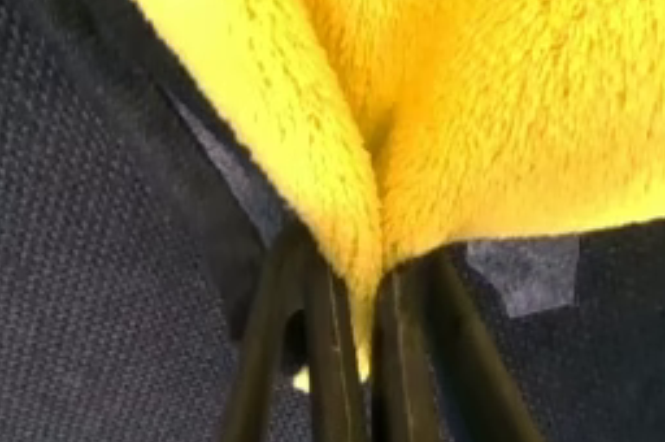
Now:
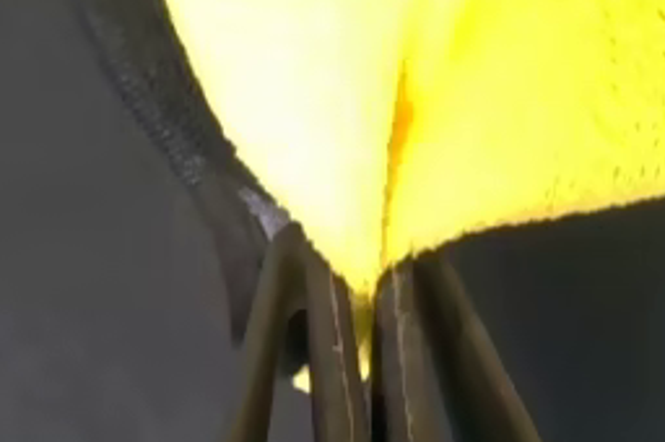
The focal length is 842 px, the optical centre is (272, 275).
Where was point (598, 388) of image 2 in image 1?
out of view
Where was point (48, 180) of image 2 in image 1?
out of view
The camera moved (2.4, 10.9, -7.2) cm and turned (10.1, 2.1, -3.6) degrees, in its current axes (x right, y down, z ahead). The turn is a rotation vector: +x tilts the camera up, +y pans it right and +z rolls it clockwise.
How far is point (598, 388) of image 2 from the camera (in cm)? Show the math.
In image 1: out of view, so can't triangulate
Depth ≈ 25.6 cm
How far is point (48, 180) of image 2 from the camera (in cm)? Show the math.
In image 1: out of view, so can't triangulate
Depth ≈ 23.1 cm
